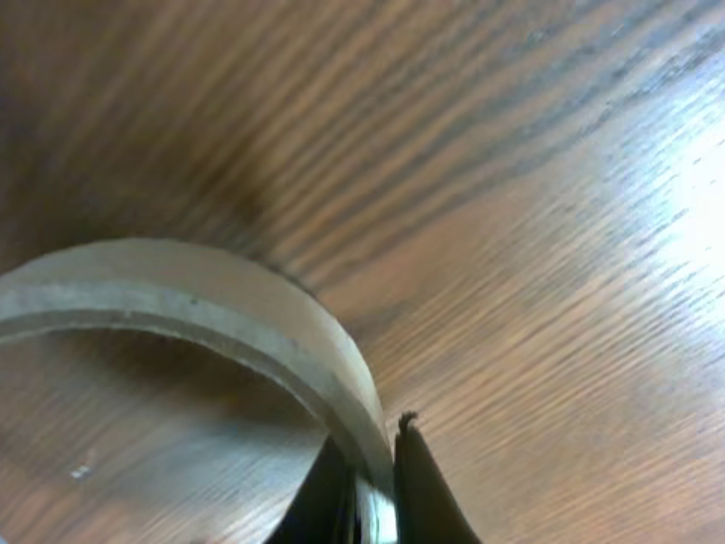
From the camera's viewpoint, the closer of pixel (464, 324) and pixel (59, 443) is pixel (464, 324).
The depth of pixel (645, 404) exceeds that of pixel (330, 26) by 27 mm.
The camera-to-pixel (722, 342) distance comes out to 95 mm.
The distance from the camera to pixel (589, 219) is 87 mm.
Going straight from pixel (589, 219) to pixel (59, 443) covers 135 mm.
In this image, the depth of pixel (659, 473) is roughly 112 mm.
